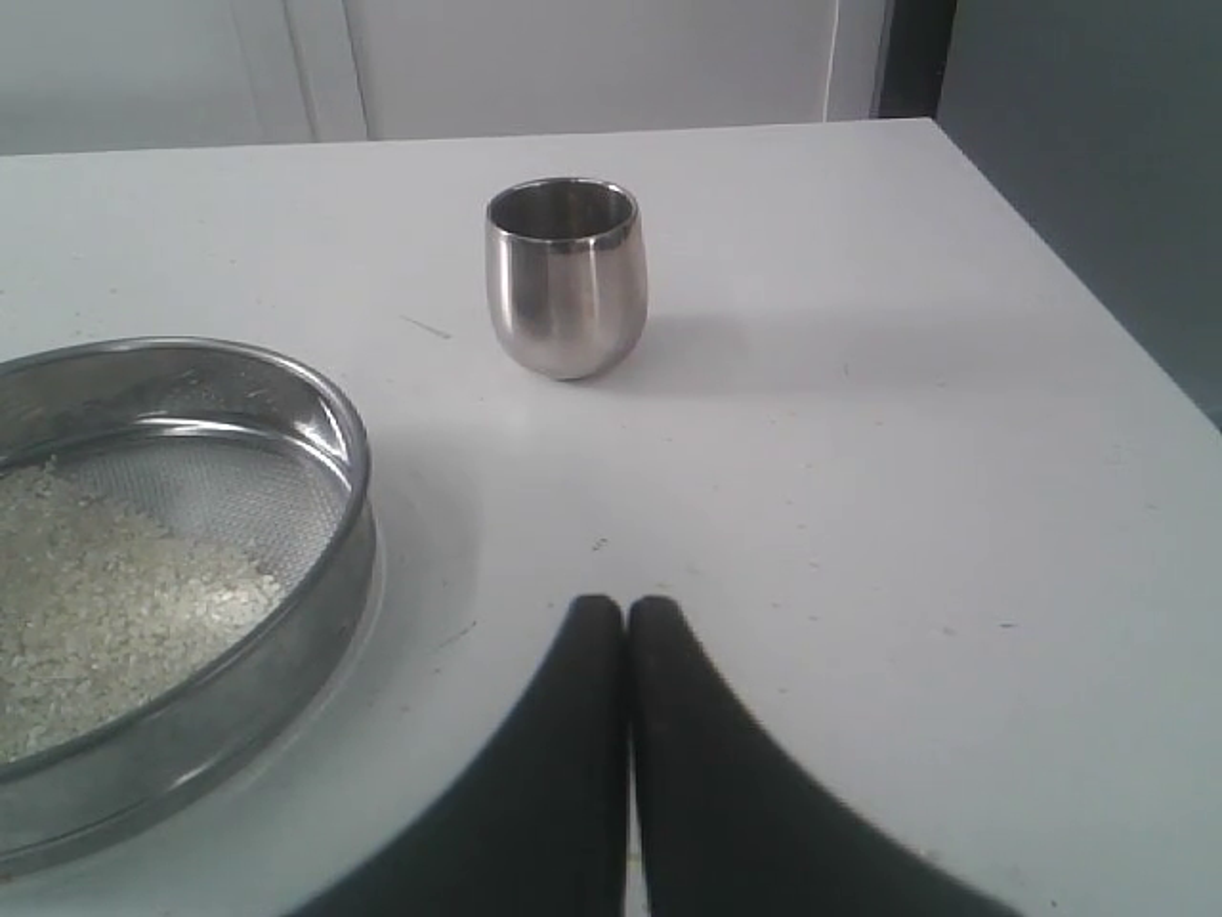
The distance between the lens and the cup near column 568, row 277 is 40 centimeters.
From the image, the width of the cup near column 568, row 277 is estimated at 7 centimeters.
